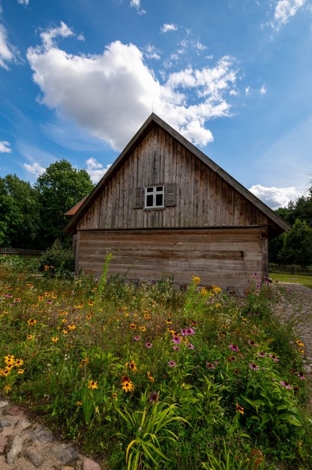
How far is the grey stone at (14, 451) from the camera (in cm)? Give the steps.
Edge pixels: (20, 436), (8, 464)
Physical size ~ 27.1 cm
Apparent size = sqrt((20 - 8)**2 + (464 - 436)**2) = 30 px
Focal length ~ 220 px
Depth = focal length * physical size / apparent size = 220 * 27.1 / 30 = 198.7 cm
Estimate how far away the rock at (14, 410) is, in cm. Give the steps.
Edge pixels: (7, 412), (23, 412)
Physical size ~ 18.2 cm
Apparent size = 23 - 7 = 16 px
Depth = focal length * physical size / apparent size = 220 * 18.2 / 16 = 250.2 cm
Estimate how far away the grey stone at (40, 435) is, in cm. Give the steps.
Edge pixels: (31, 429), (53, 440)
Physical size ~ 23.1 cm
Apparent size = sqrt((53 - 31)**2 + (440 - 429)**2) = 25 px
Depth = focal length * physical size / apparent size = 220 * 23.1 / 25 = 203.3 cm
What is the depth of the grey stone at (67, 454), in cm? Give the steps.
Edge pixels: (54, 454), (77, 454)
Physical size ~ 20.5 cm
Apparent size = 77 - 54 = 23 px
Depth = focal length * physical size / apparent size = 220 * 20.5 / 23 = 196.1 cm
